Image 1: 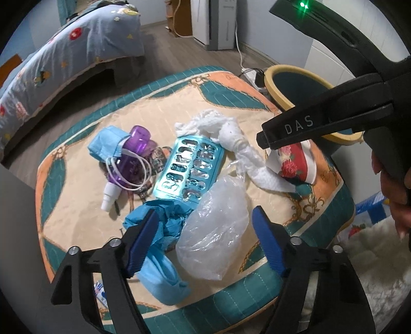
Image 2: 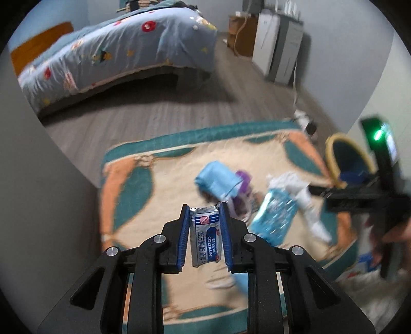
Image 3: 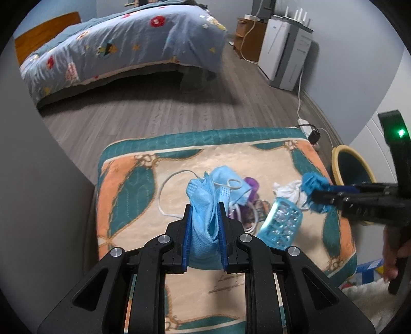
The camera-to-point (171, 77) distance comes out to 969 millimeters.
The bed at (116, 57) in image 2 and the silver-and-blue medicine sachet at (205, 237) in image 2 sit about 971 millimeters from each other.
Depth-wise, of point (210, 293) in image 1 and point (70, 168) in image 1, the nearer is point (210, 293) in image 1.
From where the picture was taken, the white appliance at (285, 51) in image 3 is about 779 millimeters away.
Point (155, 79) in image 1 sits 739 millimeters from the camera.
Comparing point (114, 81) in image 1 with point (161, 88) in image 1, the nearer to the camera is point (161, 88) in image 1.
